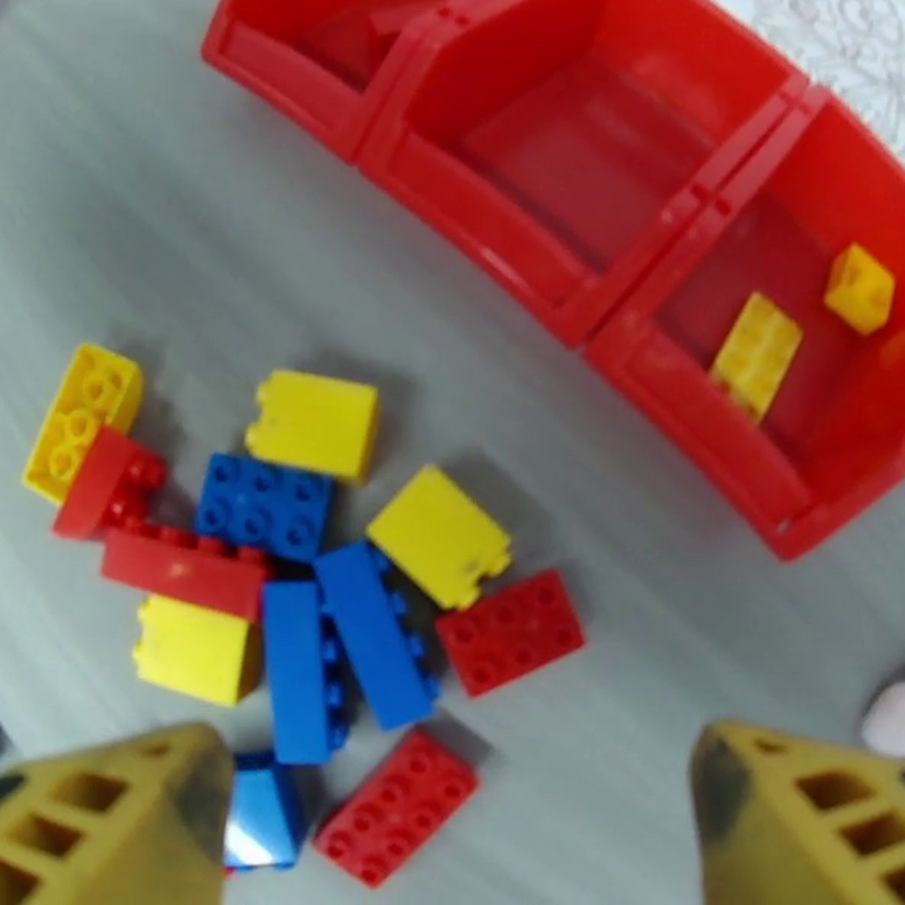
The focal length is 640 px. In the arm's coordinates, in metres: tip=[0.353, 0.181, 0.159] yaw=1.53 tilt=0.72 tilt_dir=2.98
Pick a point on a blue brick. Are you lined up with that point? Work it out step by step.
Blue brick: at (384, 654)
Spot straight below the gripper: (438, 677)
Offset right in the image ≈ -0.018 m
Offset up in the image ≈ 0.008 m
Image right, in the arm's axes = (cos(yaw), sin(yaw)) = (cos(1.53), sin(1.53)) = (0.041, 0.999)
Image up, in the arm's axes = (-sin(yaw), cos(yaw)) = (-0.999, 0.041)
Move = offset right × image right + offset up × image up = -0.018 × (0.041, 0.999) + 0.008 × (-0.999, 0.041) = (-0.009, -0.018) m
New position = tip + move = (0.353, 0.181) + (-0.009, -0.018) = (0.344, 0.163) m
Length of the move = √((-0.009)² + (-0.018)²) = 0.02012 m
Lined up (within 0.02 m)? 0.02012 ≥ 0.02, so no
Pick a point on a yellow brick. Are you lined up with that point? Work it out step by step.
Yellow brick: at (429, 529)
Spot straight below the gripper: (438, 677)
Offset right in the image ≈ -0.003 m
Offset up in the image ≈ 0.051 m
Image right, in the arm's axes = (cos(yaw), sin(yaw)) = (cos(1.53), sin(1.53)) = (0.041, 0.999)
Image up, in the arm's axes = (-sin(yaw), cos(yaw)) = (-0.999, 0.041)
Move = offset right × image right + offset up × image up = -0.003 × (0.041, 0.999) + 0.051 × (-0.999, 0.041) = (-0.051, -0.001) m
New position = tip + move = (0.353, 0.181) + (-0.051, -0.001) = (0.302, 0.180) m
Length of the move = √((-0.051)² + (-0.001)²) = 0.051 m
Lined up (within 0.02 m)? 0.051 ≥ 0.02, so no
